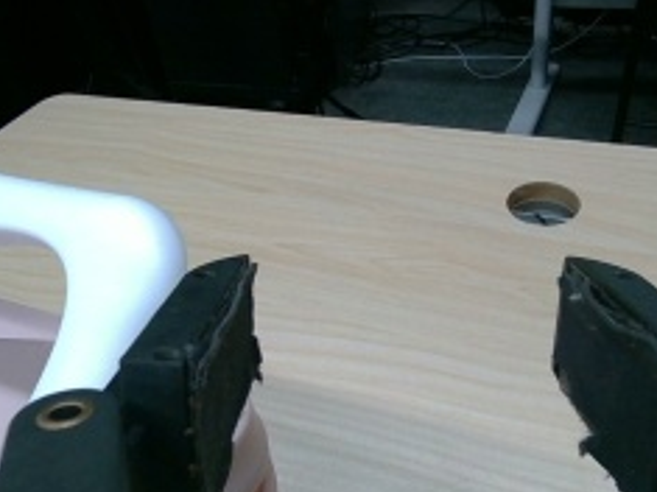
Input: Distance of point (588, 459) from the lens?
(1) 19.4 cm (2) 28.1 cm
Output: (2) 28.1 cm
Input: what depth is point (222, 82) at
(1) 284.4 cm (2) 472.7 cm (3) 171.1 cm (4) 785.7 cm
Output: (3) 171.1 cm
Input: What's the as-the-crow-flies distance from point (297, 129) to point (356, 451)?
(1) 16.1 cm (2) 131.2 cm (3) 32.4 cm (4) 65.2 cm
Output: (3) 32.4 cm
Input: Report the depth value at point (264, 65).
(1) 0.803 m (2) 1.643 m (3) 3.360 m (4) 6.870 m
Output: (2) 1.643 m
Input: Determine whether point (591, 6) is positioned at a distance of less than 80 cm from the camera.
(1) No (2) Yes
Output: (1) No
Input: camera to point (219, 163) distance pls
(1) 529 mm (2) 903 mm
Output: (1) 529 mm
